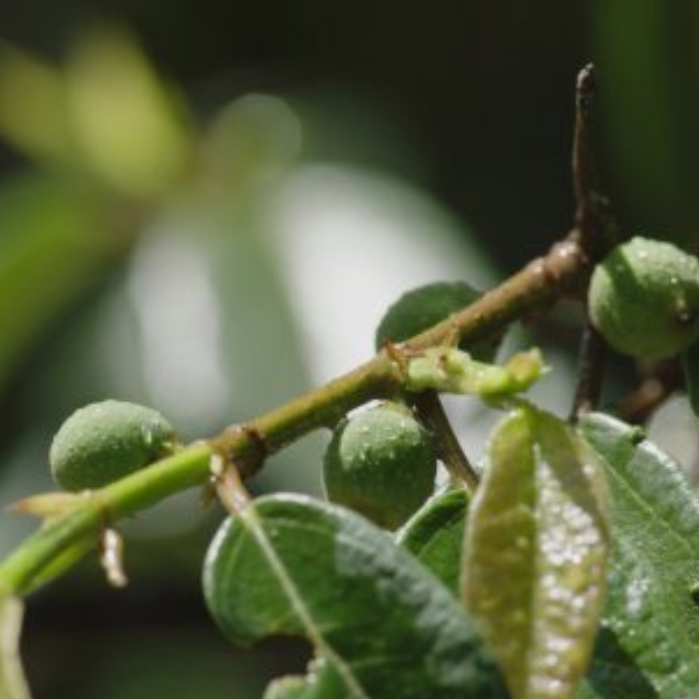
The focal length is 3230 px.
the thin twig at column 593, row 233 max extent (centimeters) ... 2.8
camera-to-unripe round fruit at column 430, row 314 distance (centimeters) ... 26.6
